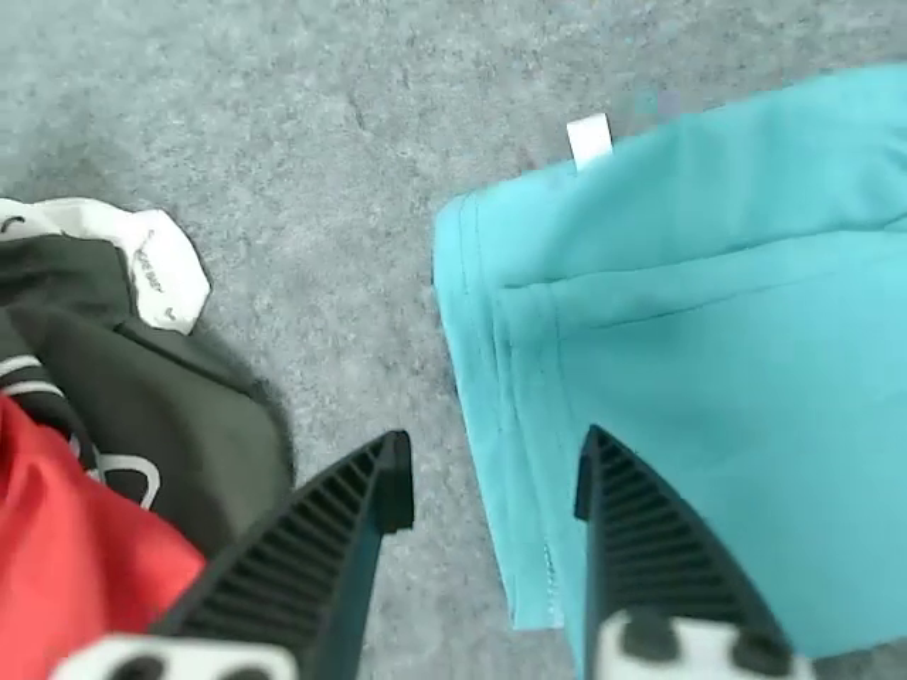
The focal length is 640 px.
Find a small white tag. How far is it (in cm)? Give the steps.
Pixel: (588, 139)
Opposite edges: (570, 147), (611, 134)
Apparent size = sqrt((611 - 570)^2 + (147 - 134)^2) = 43 px
True size: about 1.5 cm
Distance = focal length * true size / apparent size = 640 * 1.5 / 43 = 22.3 cm
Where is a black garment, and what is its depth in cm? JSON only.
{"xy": [128, 381], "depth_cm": 22.9}
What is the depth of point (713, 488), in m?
0.196
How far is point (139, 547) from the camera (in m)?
0.195
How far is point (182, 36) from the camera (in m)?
0.298
